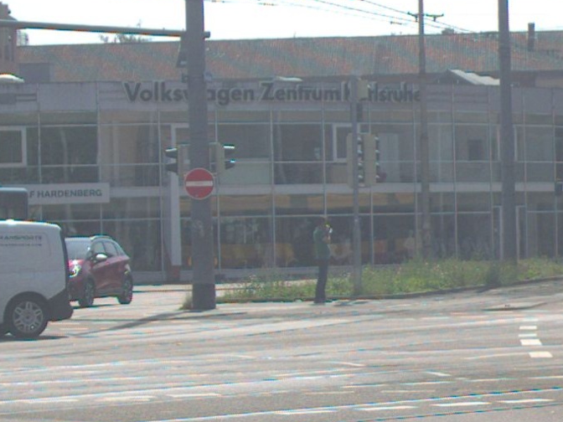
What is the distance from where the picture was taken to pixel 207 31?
183 ft

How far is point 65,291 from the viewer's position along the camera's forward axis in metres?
43.7

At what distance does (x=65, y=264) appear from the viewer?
43762mm

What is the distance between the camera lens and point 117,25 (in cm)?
5630
